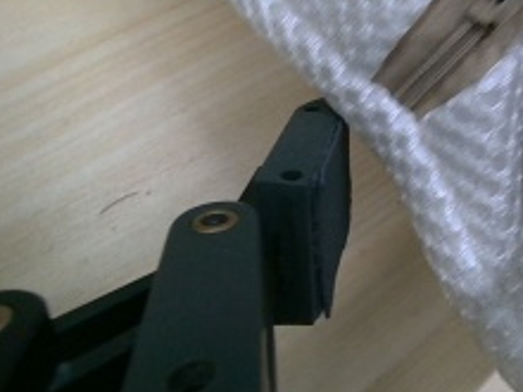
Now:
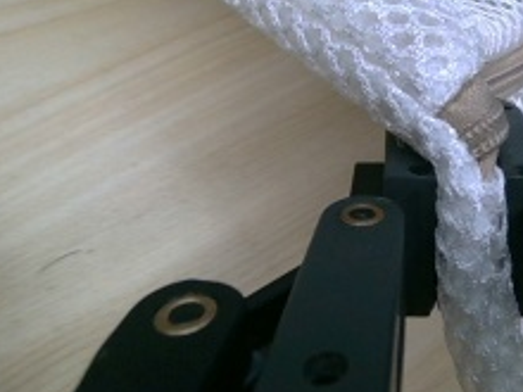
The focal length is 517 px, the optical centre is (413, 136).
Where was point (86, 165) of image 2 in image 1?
[138, 110]
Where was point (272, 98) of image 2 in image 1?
hidden
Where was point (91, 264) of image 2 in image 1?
[152, 205]
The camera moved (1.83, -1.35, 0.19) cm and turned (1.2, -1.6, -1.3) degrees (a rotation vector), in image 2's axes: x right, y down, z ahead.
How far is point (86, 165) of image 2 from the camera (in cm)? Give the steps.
Same point in image 1: (138, 110)
Lens distortion: small
Corrected for the turn = (138, 110) rotated by (-1.2, 1.6, 1.3) degrees = (157, 115)
Disparity in x = 157 - 86 = 71 px
Pixels from centre = 157 - 413 = -256 px
Depth = (focal length * move right - pixels from centre * move ahead) / disparity = (517 * 1.83 - (-256) * 0.19) / 71 = (946.11 - (-48.64)) / 71 = 994.75 / 71 = 14.0 cm
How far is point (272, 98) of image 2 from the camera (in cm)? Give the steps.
Same point in image 1: hidden, so can't triangulate
Depth ≈ 16.2 cm
